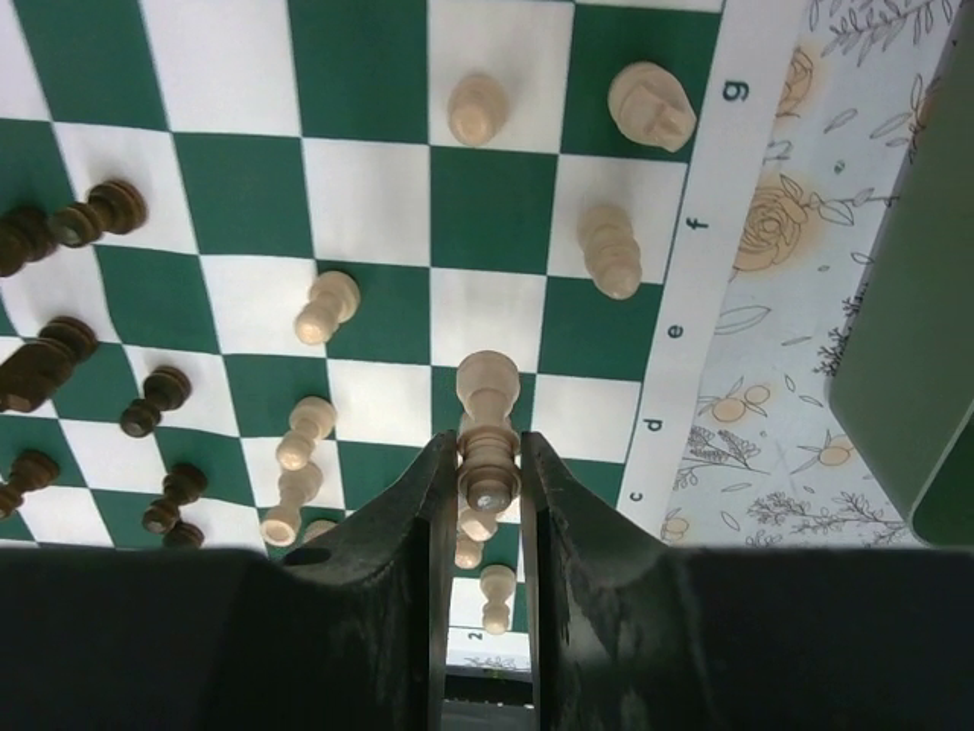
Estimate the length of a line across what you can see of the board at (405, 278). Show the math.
True size: about 23.9 cm
Opposite edges: (11, 278), (726, 278)
Apparent size = 726 - 11 = 715 px
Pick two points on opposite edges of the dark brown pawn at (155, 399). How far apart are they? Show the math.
True size: about 2.9 cm
Opposite edges: (124, 431), (182, 373)
Apparent size = sqrt((182 - 124)^2 + (431 - 373)^2) = 82 px
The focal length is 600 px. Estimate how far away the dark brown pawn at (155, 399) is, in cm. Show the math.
Distance = focal length * true size / apparent size = 600 * 2.9 / 82 = 21.2 cm
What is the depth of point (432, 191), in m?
0.18
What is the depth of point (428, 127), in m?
0.17
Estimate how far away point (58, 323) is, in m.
0.20
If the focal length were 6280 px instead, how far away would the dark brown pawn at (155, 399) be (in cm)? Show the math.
Distance = focal length * true size / apparent size = 6280 * 2.9 / 82 = 222.1 cm
